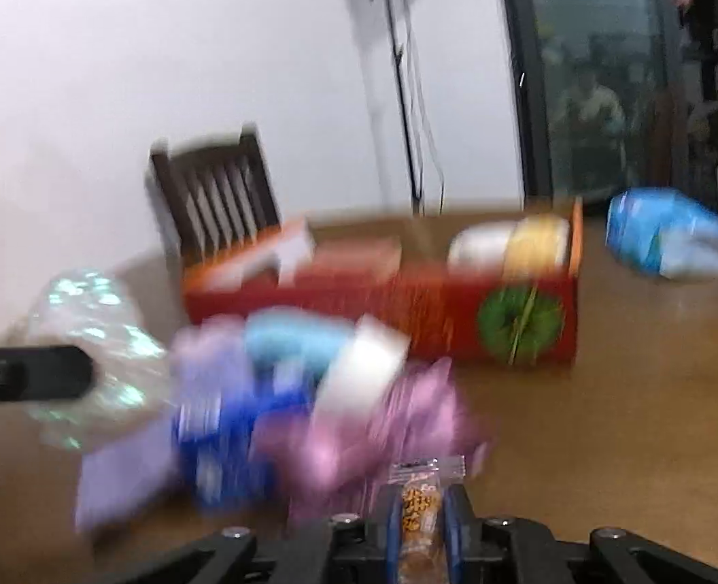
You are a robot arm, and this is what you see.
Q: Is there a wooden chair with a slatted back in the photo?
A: Yes, a dark one.
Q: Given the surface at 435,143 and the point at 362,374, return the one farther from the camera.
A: The surface at 435,143.
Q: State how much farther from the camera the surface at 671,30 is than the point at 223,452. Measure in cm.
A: 124 centimetres.
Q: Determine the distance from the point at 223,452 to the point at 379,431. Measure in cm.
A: 8 centimetres.
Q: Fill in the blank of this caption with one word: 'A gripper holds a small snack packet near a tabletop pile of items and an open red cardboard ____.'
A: Box
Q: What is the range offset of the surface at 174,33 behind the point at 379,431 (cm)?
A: 88 centimetres.
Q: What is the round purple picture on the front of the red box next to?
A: The round picture is green, not purple.
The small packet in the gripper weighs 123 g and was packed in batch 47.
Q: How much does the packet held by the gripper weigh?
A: The packet in the gripper weighs 123 g.
